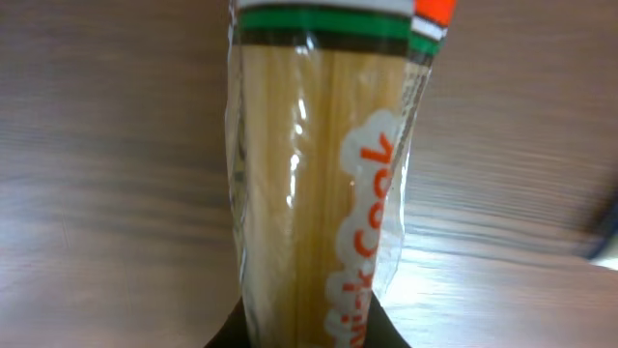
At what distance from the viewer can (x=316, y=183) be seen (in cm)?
6.2

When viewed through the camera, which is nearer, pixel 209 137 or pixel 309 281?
pixel 309 281

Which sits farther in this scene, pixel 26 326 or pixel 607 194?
pixel 607 194

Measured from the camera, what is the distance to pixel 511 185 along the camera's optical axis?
0.585ft

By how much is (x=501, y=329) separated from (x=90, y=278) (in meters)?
0.256

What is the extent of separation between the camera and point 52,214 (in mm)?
143

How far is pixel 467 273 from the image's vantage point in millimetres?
193

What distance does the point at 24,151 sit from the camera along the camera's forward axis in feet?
0.438

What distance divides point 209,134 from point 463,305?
188mm

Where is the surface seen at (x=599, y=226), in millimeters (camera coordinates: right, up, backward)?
(187, -34, -199)

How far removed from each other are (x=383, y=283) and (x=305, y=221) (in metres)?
0.141

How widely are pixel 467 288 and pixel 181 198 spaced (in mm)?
180

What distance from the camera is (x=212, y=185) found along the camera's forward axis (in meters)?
0.151

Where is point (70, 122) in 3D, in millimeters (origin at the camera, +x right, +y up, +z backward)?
(-101, 22, -133)

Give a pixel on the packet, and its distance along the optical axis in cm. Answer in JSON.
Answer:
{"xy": [319, 184], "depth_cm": 6.2}

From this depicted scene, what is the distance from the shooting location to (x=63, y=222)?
14.5 centimetres

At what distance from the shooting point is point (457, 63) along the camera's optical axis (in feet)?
0.496

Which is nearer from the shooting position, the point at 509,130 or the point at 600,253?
the point at 509,130
